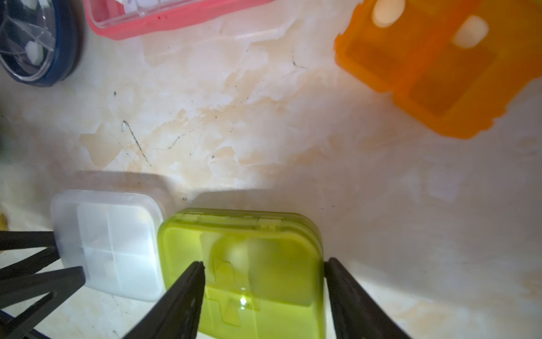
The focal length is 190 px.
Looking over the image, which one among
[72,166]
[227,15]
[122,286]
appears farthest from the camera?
[72,166]

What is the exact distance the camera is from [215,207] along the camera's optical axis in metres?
0.13

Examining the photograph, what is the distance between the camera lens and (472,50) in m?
0.07

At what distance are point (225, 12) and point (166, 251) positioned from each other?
13.1 cm

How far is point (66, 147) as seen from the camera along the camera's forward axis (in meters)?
0.16

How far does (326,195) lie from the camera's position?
106 mm

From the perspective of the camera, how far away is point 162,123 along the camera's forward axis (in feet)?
0.42

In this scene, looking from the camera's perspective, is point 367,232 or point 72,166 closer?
point 367,232

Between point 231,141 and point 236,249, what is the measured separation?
2.29 inches

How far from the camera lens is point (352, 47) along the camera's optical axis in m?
0.09

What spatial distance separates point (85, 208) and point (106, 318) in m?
0.12

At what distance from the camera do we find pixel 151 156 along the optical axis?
13.5cm

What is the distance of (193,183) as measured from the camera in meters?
0.13

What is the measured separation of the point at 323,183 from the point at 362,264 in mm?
48

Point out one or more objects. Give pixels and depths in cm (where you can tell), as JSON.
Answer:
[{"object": "round navy pillbox", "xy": [35, 44]}, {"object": "orange pillbox", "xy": [439, 74], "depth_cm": 7.5}, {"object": "pink pillbox", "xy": [175, 14], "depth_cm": 9.9}]

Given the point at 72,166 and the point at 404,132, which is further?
the point at 72,166

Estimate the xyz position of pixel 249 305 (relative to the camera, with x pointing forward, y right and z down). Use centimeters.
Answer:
(10.5, -0.9, 7.2)

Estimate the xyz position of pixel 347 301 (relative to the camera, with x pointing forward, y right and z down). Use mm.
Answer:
(73, 32, 49)
